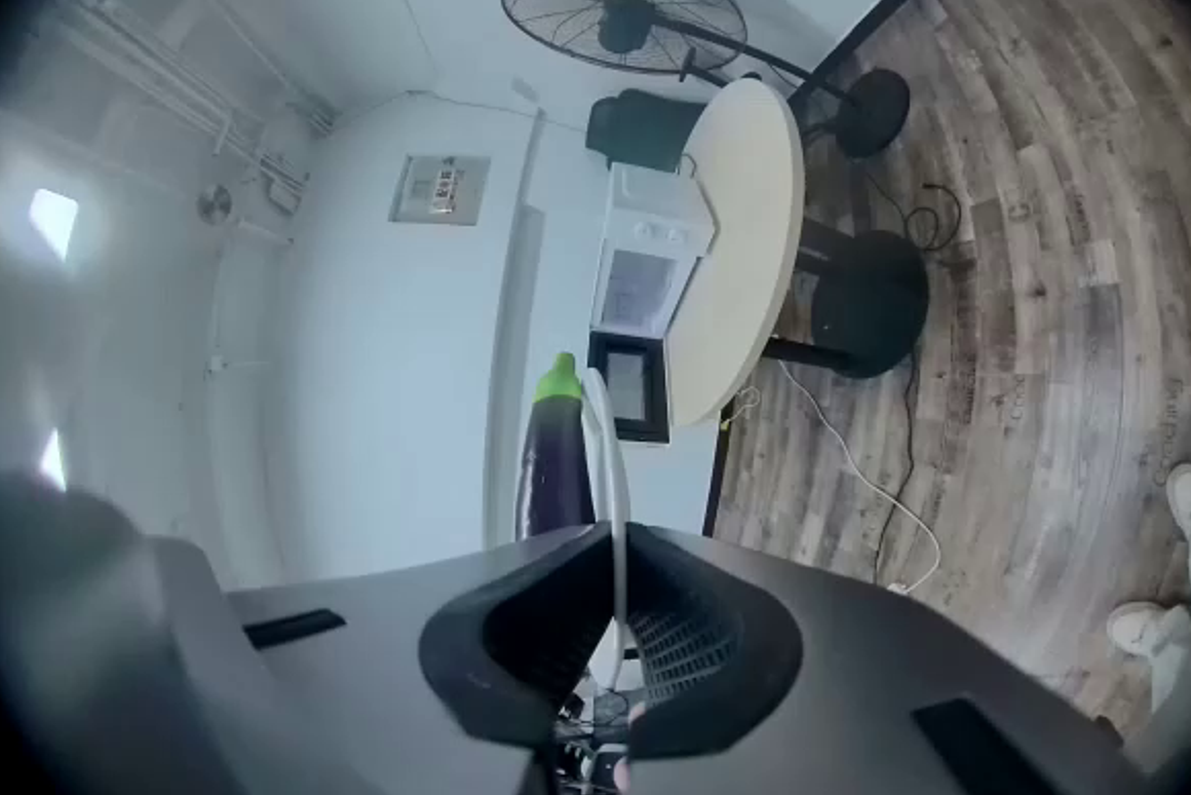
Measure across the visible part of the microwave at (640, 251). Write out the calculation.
Real size ≈ 23.9 cm
Edges: (602, 247), (696, 259)
Apparent size = √((696 - 602)² + (259 - 247)²) = 95 px
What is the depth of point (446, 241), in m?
1.508
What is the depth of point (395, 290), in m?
1.472
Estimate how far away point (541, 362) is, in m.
1.737
